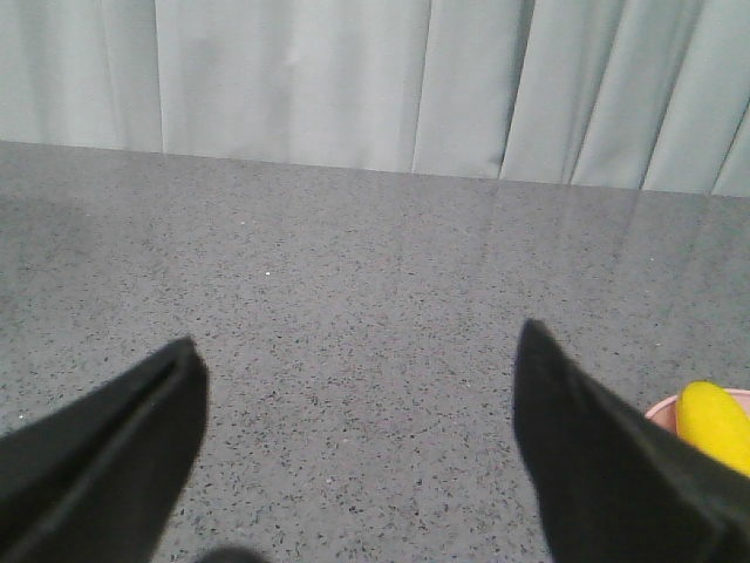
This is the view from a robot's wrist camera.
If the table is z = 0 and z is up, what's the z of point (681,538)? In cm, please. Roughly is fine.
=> 20 cm
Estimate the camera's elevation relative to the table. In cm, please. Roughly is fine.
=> 26 cm
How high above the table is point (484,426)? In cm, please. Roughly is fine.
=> 0 cm
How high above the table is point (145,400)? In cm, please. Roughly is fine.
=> 20 cm
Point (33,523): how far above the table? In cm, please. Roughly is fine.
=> 20 cm
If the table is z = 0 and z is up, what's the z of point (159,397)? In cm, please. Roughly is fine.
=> 20 cm
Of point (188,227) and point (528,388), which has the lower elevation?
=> Point (188,227)
